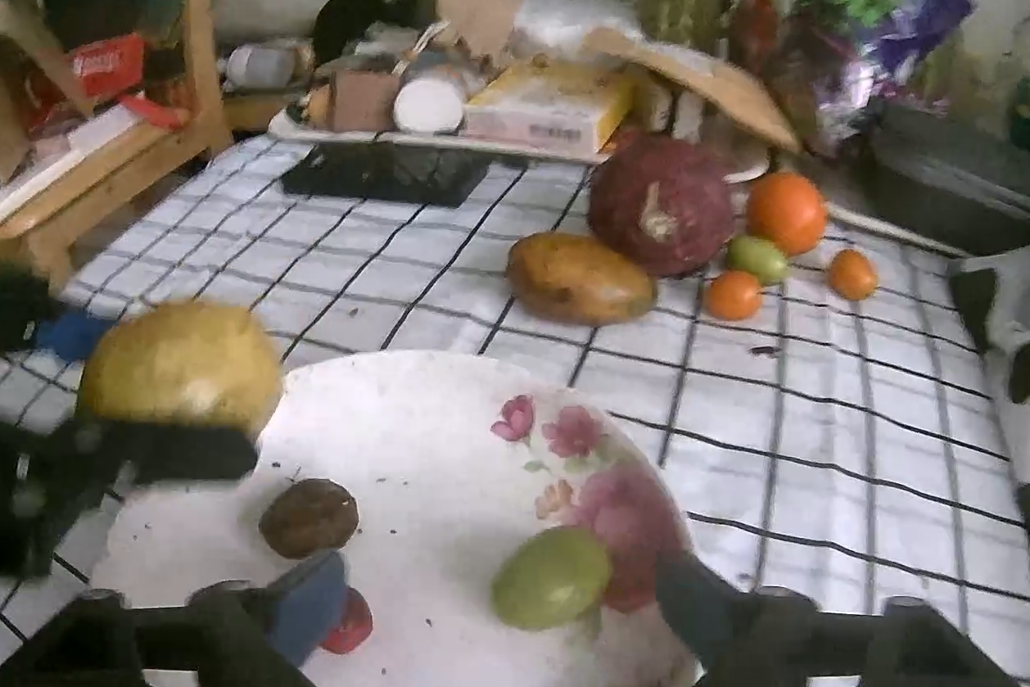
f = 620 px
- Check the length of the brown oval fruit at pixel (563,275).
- About 0.073 m.
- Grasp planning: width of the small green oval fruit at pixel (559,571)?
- I'd put it at 0.039 m.
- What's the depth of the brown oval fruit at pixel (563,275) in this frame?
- The depth is 0.279 m.
